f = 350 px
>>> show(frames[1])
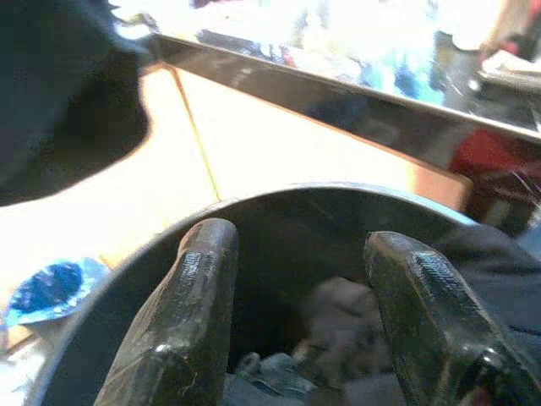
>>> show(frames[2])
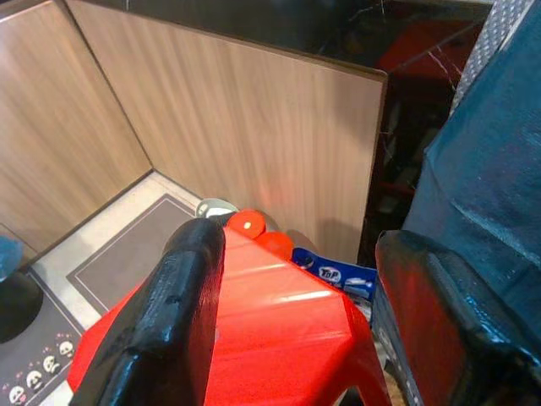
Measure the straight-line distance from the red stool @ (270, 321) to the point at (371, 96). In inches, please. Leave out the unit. 12.6
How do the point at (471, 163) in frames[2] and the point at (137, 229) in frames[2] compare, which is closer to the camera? point at (471, 163) in frames[2]
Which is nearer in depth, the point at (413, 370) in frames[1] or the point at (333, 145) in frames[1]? point at (413, 370) in frames[1]
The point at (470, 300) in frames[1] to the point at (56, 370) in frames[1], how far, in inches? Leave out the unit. 10.6
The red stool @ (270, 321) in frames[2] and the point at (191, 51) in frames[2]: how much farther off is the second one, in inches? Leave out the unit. 12.1
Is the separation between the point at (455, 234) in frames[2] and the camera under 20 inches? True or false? true
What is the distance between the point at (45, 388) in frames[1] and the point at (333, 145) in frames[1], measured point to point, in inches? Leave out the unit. 23.1
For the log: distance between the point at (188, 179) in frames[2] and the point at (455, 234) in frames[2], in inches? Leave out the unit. 36.4
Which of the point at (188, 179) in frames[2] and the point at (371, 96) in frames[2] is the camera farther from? point at (188, 179) in frames[2]
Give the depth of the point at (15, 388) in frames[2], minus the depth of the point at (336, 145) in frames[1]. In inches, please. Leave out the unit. 8.1
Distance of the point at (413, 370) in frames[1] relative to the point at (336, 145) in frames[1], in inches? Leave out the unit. 24.8
